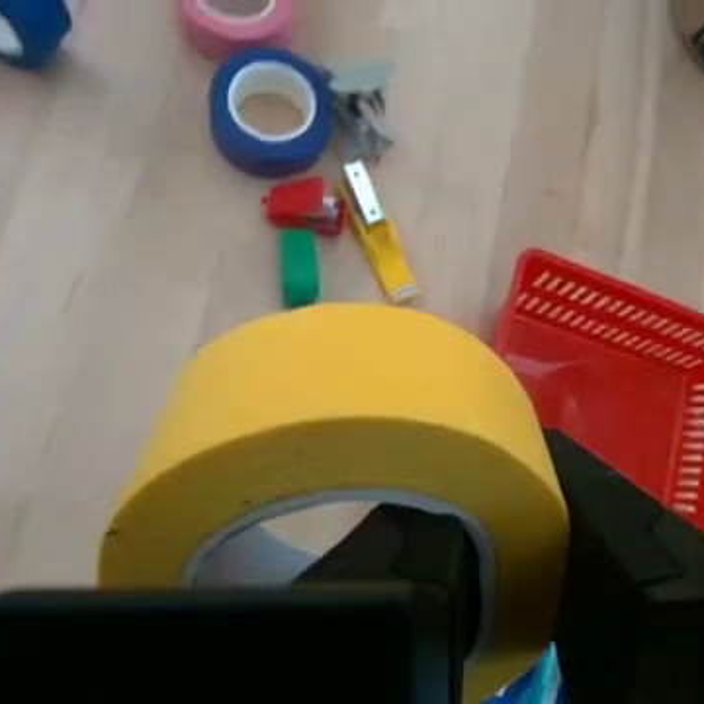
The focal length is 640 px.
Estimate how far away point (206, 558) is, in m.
0.074
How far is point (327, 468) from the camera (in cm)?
6.7
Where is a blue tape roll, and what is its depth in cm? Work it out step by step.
Position in the image: (259, 69)
Edges: (270, 49), (270, 176)
Apparent span = 176 - 49 = 127 px
Actual span: about 6.5 cm
Depth = focal length * actual span / apparent span = 640 * 6.5 / 127 = 32.8 cm
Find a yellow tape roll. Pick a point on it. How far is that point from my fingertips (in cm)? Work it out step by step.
Where the fingertips would meet: pixel (504, 458), depth: about 10.9 cm
Yellow tape roll: pixel (345, 401), depth: about 6.7 cm
Ahead = object depth - fingertip depth = 6.7 - 10.9 = -4.2 cm
Right of the fingertips: about -2.1 cm
Down from the fingertips: about -1.3 cm
Total distance = sqrt(ahead^2 + right^2 + down^2) = sqrt((-4.2)^2 + (-2.1)^2 + (-1.3)^2) = 4.9 cm
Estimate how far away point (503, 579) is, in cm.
7.9
